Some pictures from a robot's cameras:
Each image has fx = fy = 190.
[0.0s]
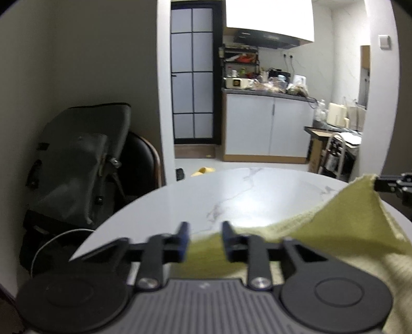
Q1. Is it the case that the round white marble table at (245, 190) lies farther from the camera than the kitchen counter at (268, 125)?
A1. No

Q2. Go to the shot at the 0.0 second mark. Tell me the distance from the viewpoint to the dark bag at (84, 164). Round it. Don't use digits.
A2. Forty-seven centimetres

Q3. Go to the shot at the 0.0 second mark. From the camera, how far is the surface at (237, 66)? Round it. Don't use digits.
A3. Two hundred centimetres

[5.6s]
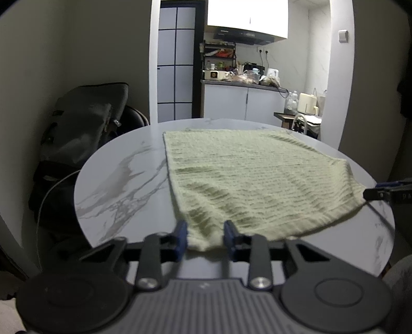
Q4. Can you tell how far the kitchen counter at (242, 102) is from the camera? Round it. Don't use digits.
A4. Two hundred seven centimetres

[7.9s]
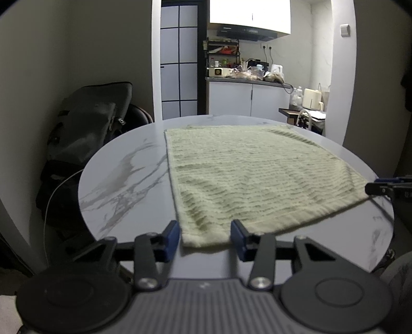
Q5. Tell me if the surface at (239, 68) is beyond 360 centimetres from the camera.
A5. No

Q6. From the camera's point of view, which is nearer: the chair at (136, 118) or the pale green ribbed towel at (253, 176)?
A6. The pale green ribbed towel

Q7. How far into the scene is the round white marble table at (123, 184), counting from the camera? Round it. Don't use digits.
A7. Twenty-four centimetres

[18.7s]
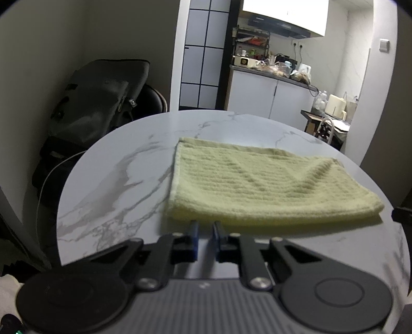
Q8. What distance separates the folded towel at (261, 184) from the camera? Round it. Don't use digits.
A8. Twenty-four centimetres

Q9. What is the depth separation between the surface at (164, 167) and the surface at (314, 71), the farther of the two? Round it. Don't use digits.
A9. One hundred eighty-four centimetres

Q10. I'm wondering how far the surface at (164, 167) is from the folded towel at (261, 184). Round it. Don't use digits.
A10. Thirteen centimetres

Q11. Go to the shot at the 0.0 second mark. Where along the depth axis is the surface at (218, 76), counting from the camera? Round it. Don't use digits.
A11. Two hundred thirteen centimetres

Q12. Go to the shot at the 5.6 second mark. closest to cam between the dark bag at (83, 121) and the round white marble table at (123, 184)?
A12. The round white marble table

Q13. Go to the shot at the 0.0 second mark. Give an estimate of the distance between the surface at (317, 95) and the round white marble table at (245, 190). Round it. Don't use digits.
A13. Two hundred fifty-four centimetres

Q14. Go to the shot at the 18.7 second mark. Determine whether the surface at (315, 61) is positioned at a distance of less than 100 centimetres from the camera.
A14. No

